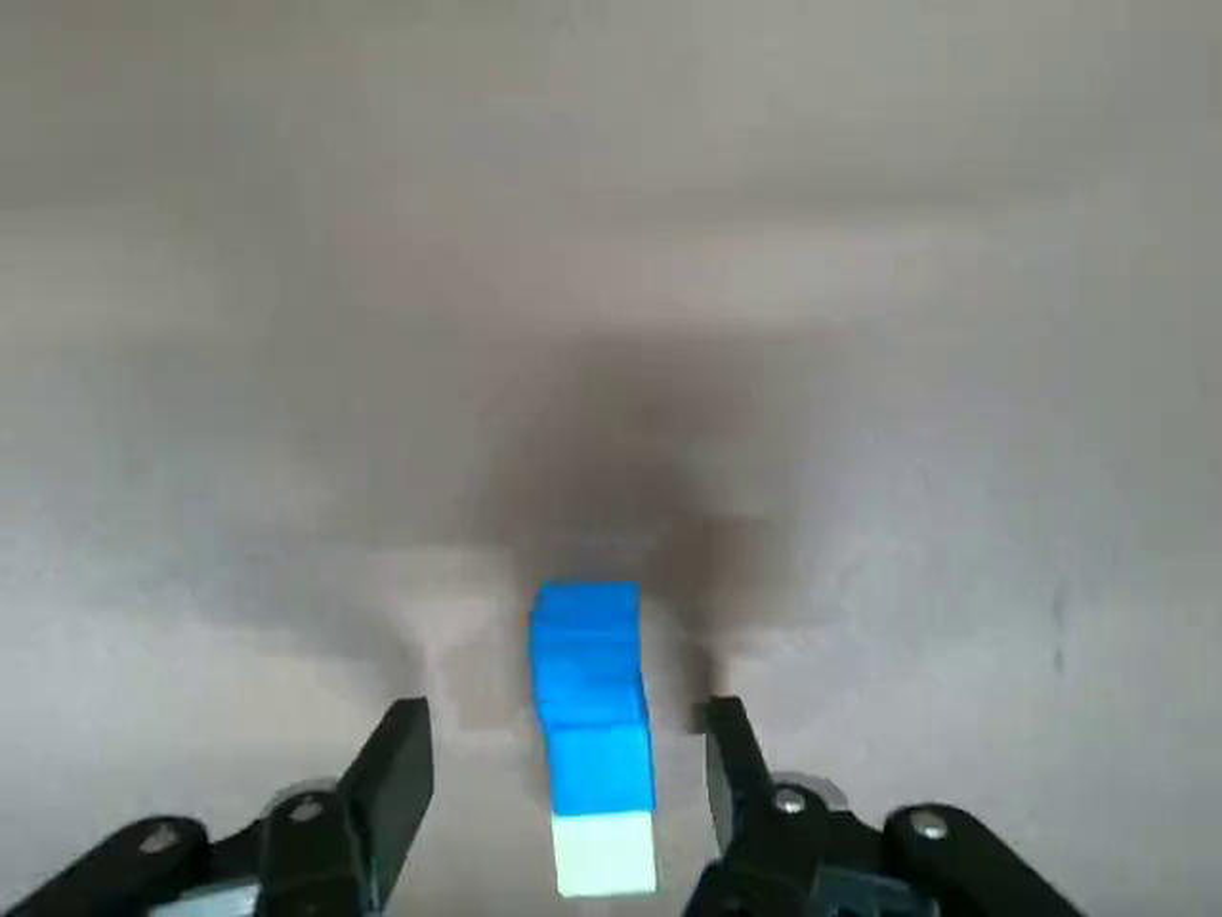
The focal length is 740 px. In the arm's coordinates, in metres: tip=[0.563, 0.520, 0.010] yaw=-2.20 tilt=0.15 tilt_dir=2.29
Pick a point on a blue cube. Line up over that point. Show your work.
Blue cube: at (590, 700)
Going straight down, the gripper lands at: (573, 720)
Offset right in the image ≈ 0.006 m
Offset up in the image ≈ 0.021 m
Image right, in the arm's axes = (cos(yaw), sin(yaw)) = (cos(-2.20), sin(-2.20)) = (-0.589, -0.808)
Image up, in the arm's axes = (-sin(yaw), cos(yaw)) = (0.808, -0.589)
Move = offset right * image right + offset up * image up = 0.006 * (-0.589, -0.808) + 0.021 * (0.808, -0.589) = (0.013, -0.017) m
New position = tip + move = (0.563, 0.520) + (0.013, -0.017) = (0.576, 0.503) m
Distance to move = sqrt(0.013^2 + (-0.017)^2) = 0.021 m
Lined up before the move (within 0.02 m)? 0.021 >= 0.02, so no
